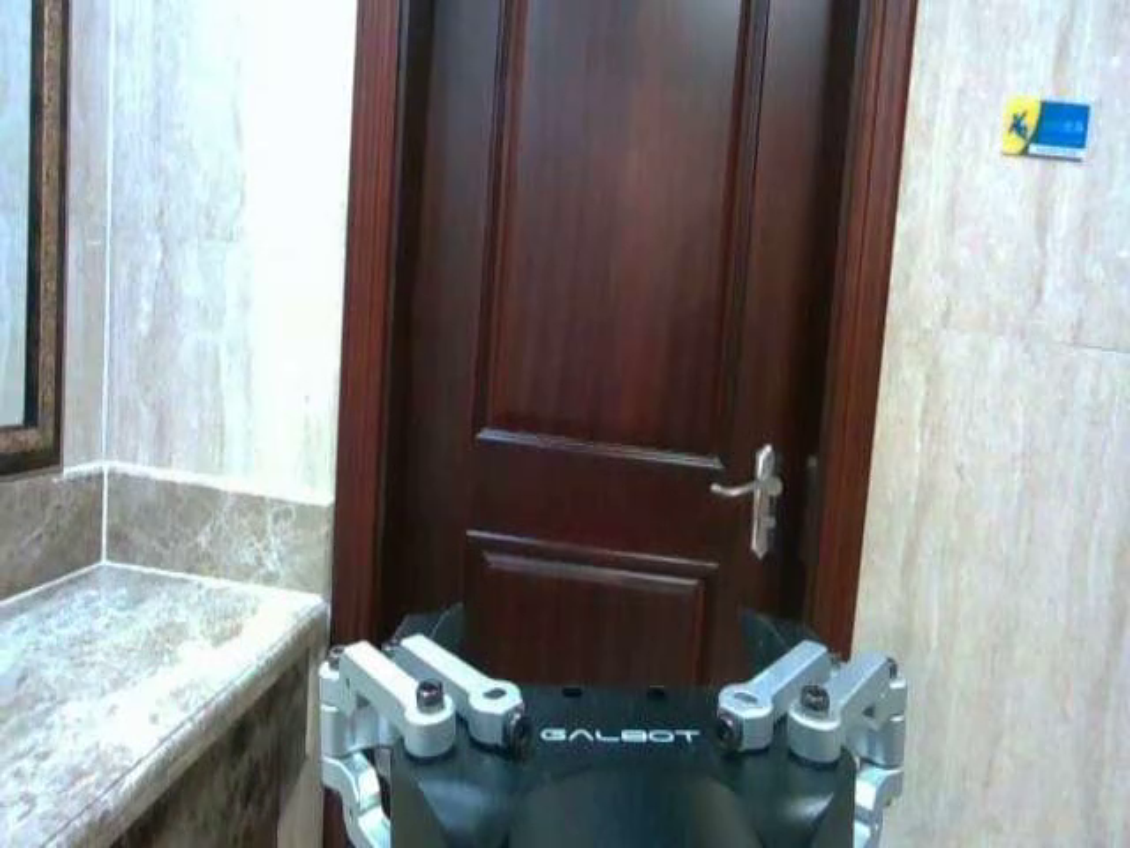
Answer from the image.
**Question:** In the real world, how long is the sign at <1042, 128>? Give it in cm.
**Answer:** Roughly 12.1 centimeters.

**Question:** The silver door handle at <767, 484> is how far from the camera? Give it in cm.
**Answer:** 95.0 centimeters.

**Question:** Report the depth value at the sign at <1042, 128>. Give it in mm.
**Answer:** The sign at <1042, 128> sits about 871 millimeters away.

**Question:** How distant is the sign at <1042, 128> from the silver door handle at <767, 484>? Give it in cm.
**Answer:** ~57.7 centimeters

